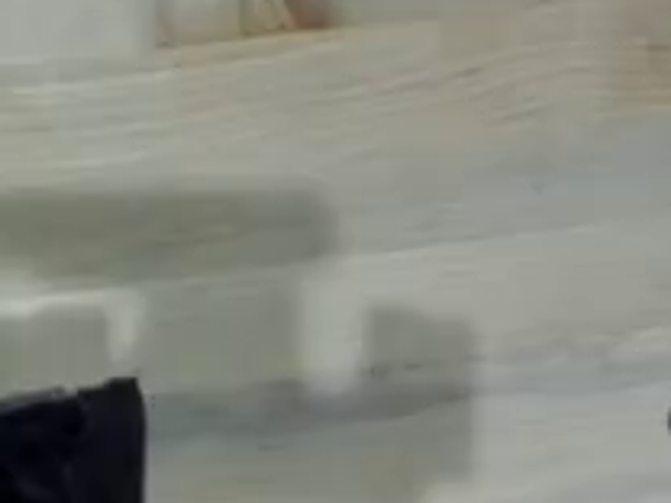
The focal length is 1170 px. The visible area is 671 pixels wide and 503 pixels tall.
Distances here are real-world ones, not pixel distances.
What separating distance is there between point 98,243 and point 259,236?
6.5cm

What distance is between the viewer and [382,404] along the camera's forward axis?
0.485 meters

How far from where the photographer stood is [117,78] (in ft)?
1.528

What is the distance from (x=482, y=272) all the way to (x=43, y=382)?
184mm

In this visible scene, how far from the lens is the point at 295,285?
479mm

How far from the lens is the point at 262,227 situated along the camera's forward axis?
1.564 ft

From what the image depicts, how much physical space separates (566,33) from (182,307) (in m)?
0.192

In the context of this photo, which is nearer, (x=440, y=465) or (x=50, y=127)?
(x=50, y=127)

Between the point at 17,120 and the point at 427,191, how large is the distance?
0.551ft

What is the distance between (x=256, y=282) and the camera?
47.6 centimetres

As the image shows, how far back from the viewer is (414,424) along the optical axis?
1.601 feet

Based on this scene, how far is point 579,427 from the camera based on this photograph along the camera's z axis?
503 millimetres

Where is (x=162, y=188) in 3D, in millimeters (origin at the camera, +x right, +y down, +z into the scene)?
(-69, -25, 468)

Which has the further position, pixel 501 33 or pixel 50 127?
pixel 501 33

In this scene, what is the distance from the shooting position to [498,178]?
1.634ft

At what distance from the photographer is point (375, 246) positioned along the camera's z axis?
48.6 cm

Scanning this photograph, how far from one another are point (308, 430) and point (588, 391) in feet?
0.385

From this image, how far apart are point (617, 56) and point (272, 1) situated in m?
0.143

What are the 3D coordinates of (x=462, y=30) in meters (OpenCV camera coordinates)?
(0.050, -0.089, 0.497)

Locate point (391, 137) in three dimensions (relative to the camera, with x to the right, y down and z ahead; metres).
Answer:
(0.021, -0.046, 0.489)

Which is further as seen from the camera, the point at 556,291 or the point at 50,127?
the point at 556,291
